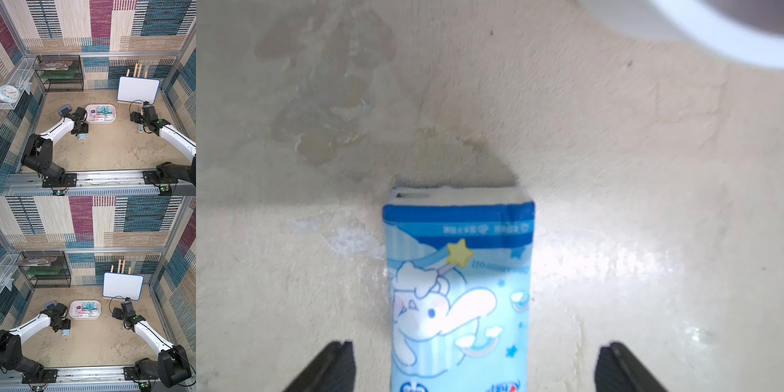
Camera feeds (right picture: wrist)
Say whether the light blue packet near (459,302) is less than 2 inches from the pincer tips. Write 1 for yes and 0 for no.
1

